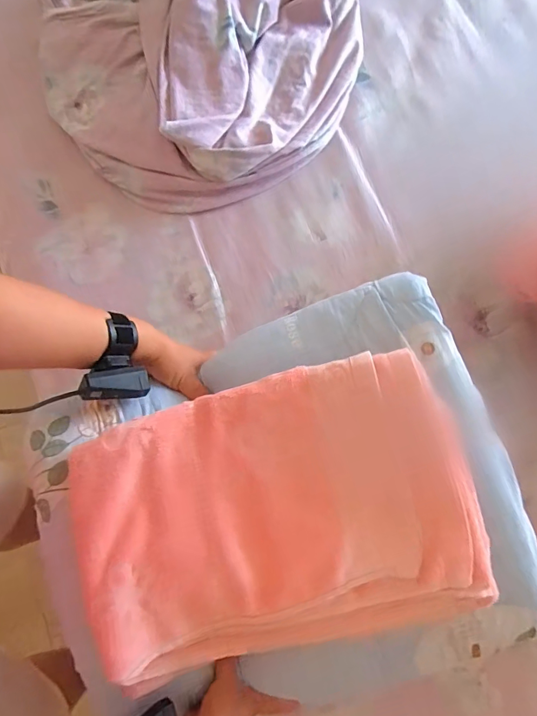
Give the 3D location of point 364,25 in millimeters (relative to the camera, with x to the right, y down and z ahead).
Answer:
(171, -592, 765)

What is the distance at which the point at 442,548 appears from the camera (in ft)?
1.23

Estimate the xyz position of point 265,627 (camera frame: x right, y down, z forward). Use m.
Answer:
(-0.003, 0.254, 0.399)

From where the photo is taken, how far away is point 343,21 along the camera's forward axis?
743mm

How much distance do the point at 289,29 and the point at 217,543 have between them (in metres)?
0.80

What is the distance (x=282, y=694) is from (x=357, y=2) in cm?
104.4

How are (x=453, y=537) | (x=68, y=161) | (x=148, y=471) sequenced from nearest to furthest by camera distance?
(x=453, y=537), (x=148, y=471), (x=68, y=161)

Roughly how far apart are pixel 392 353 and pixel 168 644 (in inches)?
13.85

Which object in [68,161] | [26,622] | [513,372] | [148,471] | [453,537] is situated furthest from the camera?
[26,622]

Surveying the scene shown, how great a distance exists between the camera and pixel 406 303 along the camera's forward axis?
0.45 meters

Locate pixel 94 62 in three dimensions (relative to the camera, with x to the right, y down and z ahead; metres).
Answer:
(-0.291, -0.494, 0.716)

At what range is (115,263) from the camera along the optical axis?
27.57 inches

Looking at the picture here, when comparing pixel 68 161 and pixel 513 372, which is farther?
pixel 68 161

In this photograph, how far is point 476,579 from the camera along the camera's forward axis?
0.37 meters

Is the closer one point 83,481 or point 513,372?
point 83,481

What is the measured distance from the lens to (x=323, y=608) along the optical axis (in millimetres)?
388

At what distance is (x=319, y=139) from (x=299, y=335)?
16.19 inches

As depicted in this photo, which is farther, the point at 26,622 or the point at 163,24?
the point at 26,622

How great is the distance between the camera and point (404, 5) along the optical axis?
790 mm

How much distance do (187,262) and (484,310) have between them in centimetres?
48.1

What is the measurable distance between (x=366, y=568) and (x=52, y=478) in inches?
12.94

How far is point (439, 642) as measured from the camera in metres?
0.44

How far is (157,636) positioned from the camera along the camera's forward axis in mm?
401
